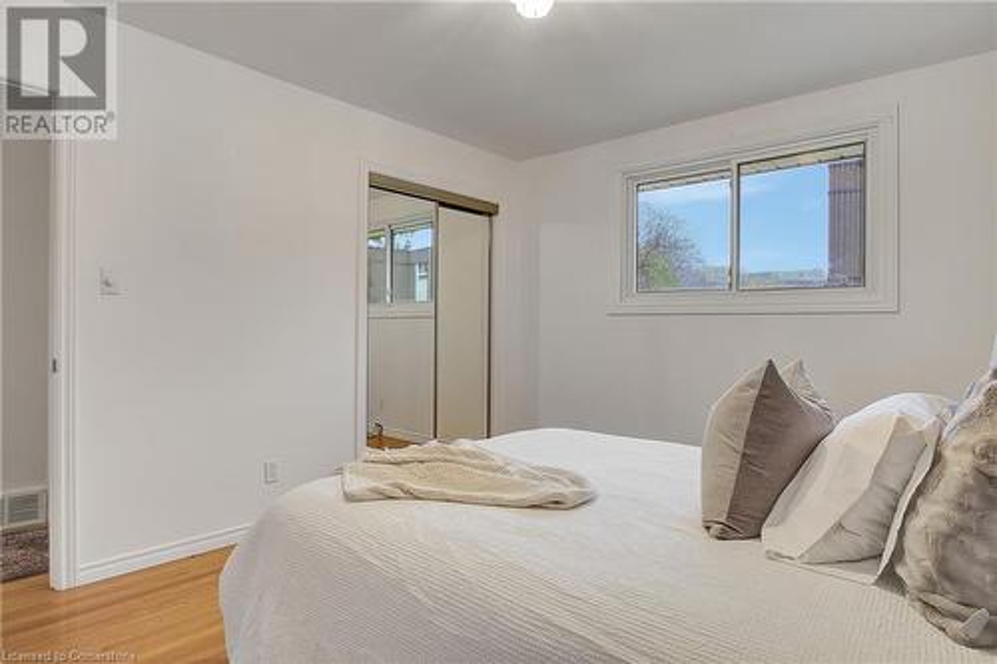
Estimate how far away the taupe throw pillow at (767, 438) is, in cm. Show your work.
Endpoints: (805, 370), (701, 524)
Actual span ≈ 41.1 cm
Span in the image = √((805 − 701)² + (524 − 370)²) = 186 px
Focal length ≈ 570 px
Distance from the camera = focal length × actual span / span in the image = 570 × 41.1 / 186 = 126.0 cm
